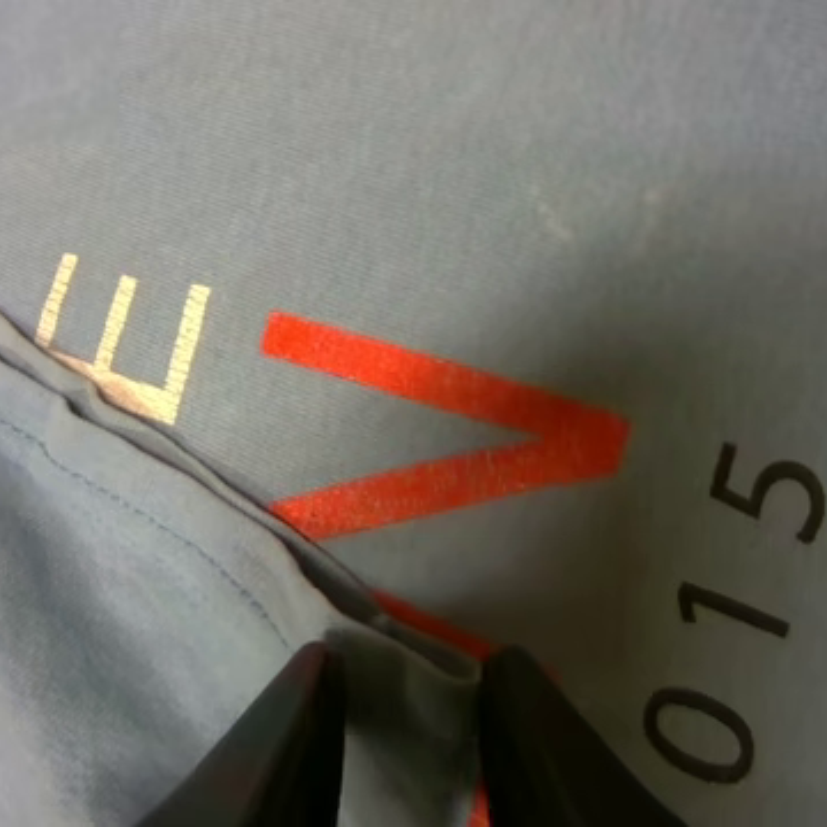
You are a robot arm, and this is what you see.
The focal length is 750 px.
(1) Which gripper-frame move puts the fingers right at the orange letter seen at column 474, row 478 in centimetres? Number only. Positive means left and up and forward.
Solution: -1, +2, +2
